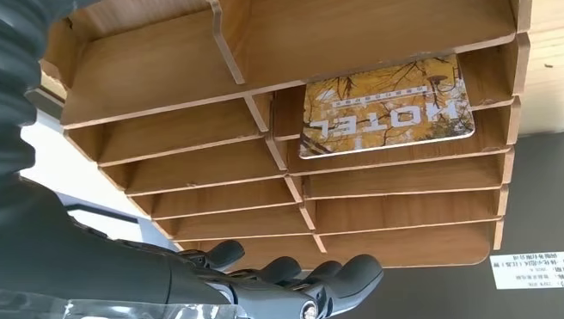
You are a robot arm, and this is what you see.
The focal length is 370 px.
Please tell me the depth of the surface at 540,61 as seen from the camera.
Answer: Roughly 0.261 meters.
Please tell me the depth of the hotel card at 390,106 as seen from the camera.
Answer: Roughly 0.119 meters.
Please tell me the depth of the surface at 226,82 as seen from the camera.
Answer: Roughly 0.153 meters.
Please tell me the depth of the surface at 341,205 as seen from the camera.
Answer: Roughly 0.212 meters.
